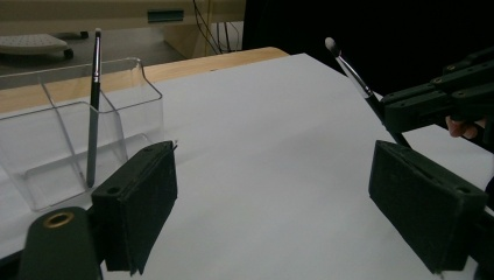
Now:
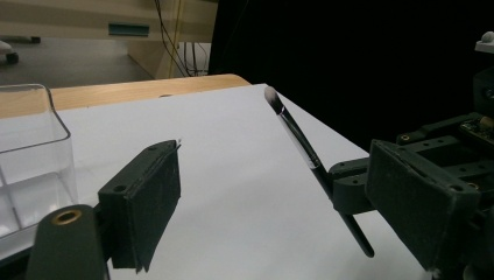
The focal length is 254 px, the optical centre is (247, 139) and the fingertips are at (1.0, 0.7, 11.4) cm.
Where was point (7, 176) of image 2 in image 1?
[124, 130]
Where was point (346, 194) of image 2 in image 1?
[396, 114]
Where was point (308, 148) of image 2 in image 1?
[361, 81]
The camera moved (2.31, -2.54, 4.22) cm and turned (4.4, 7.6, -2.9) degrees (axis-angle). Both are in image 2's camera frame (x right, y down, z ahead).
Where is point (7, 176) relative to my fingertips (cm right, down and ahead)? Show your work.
Same point in image 1: (124, 130)
Lens distortion: small
Corrected for the turn = (124, 130) rotated by (-4.4, -7.6, 2.9) degrees = (80, 142)
Disparity in x = 80 - 7 = 73 px
Pixels from centre = 80 - 247 = -167 px
Depth = (focal length * move right - pixels from centre * move ahead) / disparity = (254 * 2.31 - (-167) * 4.22) / 73 = (586.74 - (-704.74)) / 73 = 1291.48 / 73 = 17.7 cm
Right of the camera ≈ -16.9 cm
Down from the camera ≈ 2.6 cm
Offset = (right, down, depth) - fingertips = (-16.9, 2.6, 17.7) - (1.0, 0.7, 11.4) = (-17.9, 1.9, 6.3) cm
Is that point where the fingertips would close? no
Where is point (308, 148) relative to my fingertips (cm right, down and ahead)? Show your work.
Same point in image 1: (361, 81)
Lens distortion: small
Corrected for the turn = (361, 81) rotated by (-4.4, -7.6, 2.9) degrees = (323, 108)
Disparity in y = 108 - 148 = -40 px
Pixels from centre = 108 - 139 = -31 px
Depth = (focal length * move down - pixels from centre * move ahead) / disparity = (254 * (-2.54) - (-31) * 4.22) / (-40) = (-645.16 - (-130.82)) / (-40) = -514.34 / (-40) = 12.9 cm
Right of the camera = (x - centre x) * depth / focal length = (308 - 247) * 12.9 / 254 = 3.1 cm
Down from the camera = (y - centre y) * depth / focal length = (148 - 139) * 12.9 / 254 = 0.5 cm
Offset = (right, down, depth) - fingertips = (3.1, 0.5, 12.9) - (1.0, 0.7, 11.4) = (2.1, -0.2, 1.5) cm
Is that point where the fingertips would close? maybe
